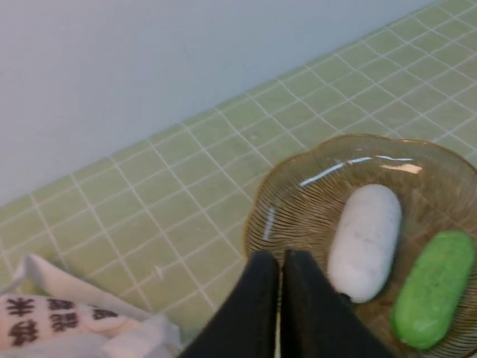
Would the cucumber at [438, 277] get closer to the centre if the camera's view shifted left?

No

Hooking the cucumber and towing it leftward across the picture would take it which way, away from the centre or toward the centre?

Toward the centre

